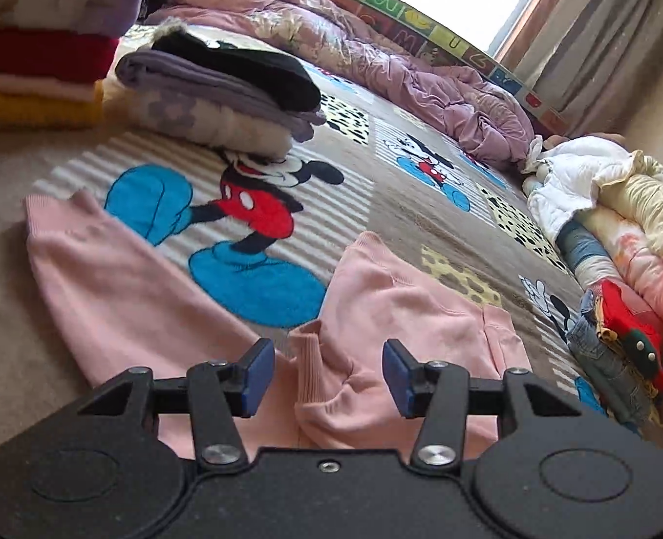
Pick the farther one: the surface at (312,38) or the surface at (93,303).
the surface at (312,38)
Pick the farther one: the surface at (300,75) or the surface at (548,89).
the surface at (548,89)
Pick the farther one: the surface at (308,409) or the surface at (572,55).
the surface at (572,55)
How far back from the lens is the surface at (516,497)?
1.8 in
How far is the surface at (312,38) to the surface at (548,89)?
47.7 in
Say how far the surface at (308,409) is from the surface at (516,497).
6.5 in
